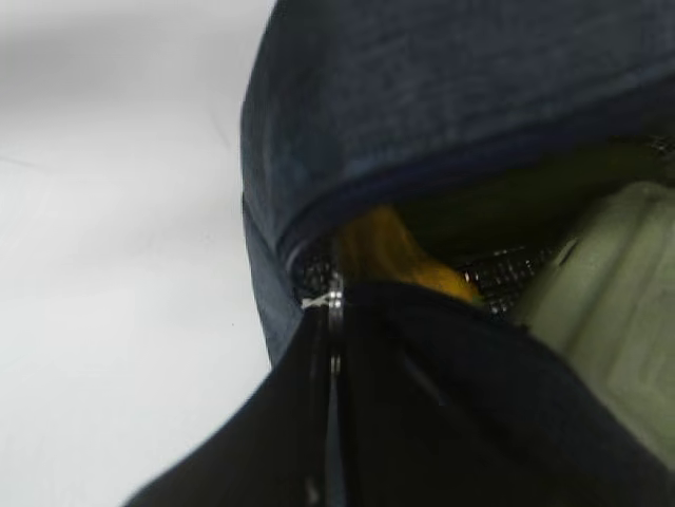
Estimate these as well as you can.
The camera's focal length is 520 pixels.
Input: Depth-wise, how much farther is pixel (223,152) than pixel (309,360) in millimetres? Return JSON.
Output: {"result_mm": 198}
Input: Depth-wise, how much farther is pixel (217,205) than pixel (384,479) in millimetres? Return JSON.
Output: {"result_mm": 213}
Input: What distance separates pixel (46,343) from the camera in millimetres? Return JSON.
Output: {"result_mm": 234}
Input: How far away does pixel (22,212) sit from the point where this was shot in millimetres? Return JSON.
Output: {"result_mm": 259}
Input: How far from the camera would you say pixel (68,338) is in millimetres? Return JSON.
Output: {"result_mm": 236}
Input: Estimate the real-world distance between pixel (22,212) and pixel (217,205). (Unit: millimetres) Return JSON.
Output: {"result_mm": 94}
